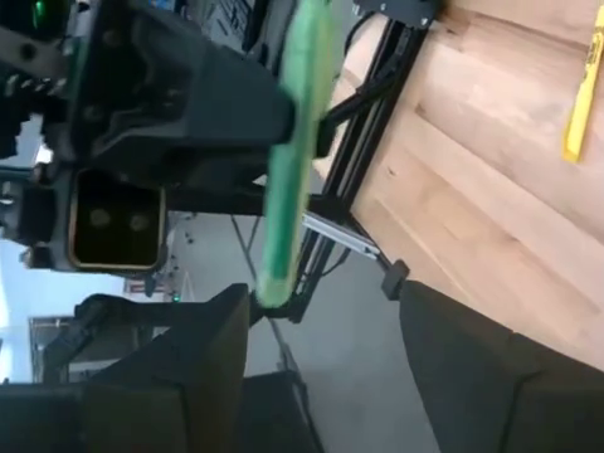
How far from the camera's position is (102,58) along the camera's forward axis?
0.130 metres

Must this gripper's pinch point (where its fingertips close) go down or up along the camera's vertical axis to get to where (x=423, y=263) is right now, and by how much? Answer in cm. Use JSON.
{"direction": "down", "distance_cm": 3.1}

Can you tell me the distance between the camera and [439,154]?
1.761 feet

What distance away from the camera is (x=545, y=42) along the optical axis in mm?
418

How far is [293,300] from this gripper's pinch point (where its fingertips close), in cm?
73.0

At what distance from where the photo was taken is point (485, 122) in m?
0.477

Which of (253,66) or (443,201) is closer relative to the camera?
(253,66)

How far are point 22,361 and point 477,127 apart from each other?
537.8 centimetres

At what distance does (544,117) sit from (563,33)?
8.0 centimetres

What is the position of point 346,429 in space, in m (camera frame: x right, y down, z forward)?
(0.224, 1.020, 2.039)

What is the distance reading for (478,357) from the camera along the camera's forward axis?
0.235 ft

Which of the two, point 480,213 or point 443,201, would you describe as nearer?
point 480,213

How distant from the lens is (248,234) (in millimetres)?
3509

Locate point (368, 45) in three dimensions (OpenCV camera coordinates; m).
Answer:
(0.108, -0.297, 0.675)

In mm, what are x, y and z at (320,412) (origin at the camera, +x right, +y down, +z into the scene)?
(101, 1037, 2269)

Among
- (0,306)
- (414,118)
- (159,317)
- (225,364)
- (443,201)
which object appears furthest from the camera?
(0,306)

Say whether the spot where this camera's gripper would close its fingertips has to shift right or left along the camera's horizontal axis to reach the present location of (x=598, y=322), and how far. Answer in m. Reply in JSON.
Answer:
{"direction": "right", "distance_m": 0.254}

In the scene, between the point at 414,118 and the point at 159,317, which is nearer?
the point at 414,118

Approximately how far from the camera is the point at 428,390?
0.090 m

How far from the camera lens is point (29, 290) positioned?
449.2 centimetres

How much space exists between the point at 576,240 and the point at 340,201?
377mm

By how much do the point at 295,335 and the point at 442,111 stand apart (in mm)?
2237

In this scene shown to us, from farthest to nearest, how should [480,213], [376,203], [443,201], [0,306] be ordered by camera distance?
[0,306], [376,203], [443,201], [480,213]

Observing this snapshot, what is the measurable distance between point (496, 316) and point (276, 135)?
427 millimetres

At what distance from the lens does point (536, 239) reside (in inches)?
16.42

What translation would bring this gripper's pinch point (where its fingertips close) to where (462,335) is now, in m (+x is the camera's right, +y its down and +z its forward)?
(0.023, 0.001, -0.033)
